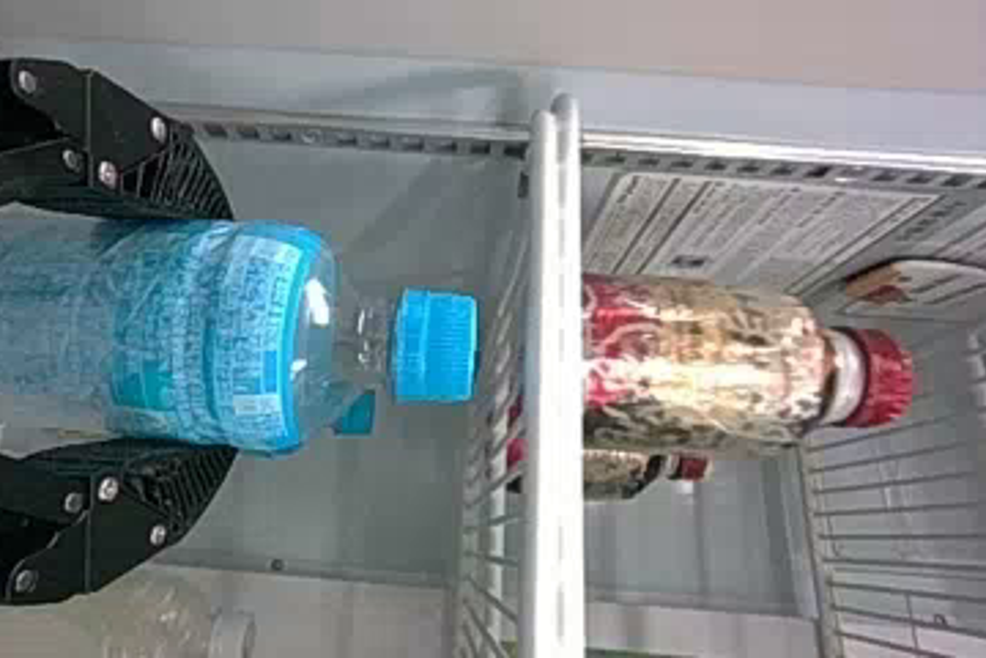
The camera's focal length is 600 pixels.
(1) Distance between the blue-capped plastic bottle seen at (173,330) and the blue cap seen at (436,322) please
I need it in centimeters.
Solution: 6.9 centimeters
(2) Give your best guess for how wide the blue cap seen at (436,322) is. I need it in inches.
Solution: 0.9 inches
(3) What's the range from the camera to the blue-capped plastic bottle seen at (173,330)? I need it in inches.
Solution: 5.8 inches
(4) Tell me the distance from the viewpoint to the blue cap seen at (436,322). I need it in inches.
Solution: 6.6 inches
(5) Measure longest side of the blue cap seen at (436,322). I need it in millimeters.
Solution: 31 millimeters
